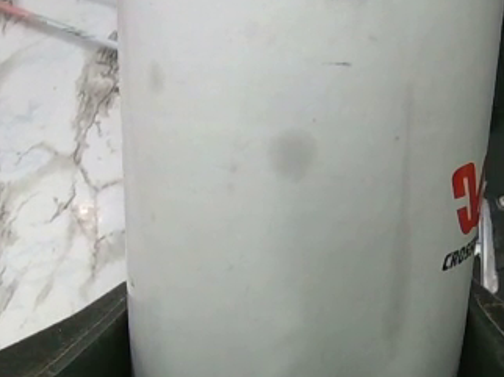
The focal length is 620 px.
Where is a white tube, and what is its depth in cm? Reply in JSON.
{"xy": [310, 50], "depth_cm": 7.5}
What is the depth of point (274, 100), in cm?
7.7
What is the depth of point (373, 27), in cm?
7.5
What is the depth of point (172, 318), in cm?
9.0
